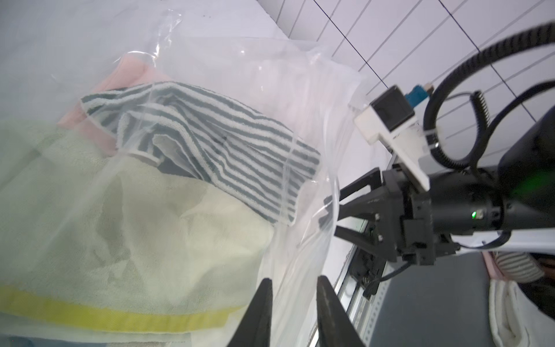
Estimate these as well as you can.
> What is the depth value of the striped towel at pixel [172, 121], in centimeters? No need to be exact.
The photo places the striped towel at pixel [172, 121] at a depth of 27 centimetres.
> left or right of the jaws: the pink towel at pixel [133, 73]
Compared with the jaws, the pink towel at pixel [133, 73] is off to the left.
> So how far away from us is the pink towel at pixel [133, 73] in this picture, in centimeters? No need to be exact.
From the lens, the pink towel at pixel [133, 73] is about 32 centimetres away.
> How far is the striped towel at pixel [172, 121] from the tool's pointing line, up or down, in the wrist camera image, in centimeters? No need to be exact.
The up/down move of the end effector in its own frame that lines it up with the striped towel at pixel [172, 121] is 3 centimetres up.
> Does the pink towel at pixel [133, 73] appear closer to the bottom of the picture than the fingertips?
No.
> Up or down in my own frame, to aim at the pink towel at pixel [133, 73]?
In the camera picture, the vertical way to aim at the pink towel at pixel [133, 73] is up.
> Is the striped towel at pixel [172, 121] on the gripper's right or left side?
To bring the tool in line with the striped towel at pixel [172, 121], nudge it left.
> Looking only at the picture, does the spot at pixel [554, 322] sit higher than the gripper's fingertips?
No.
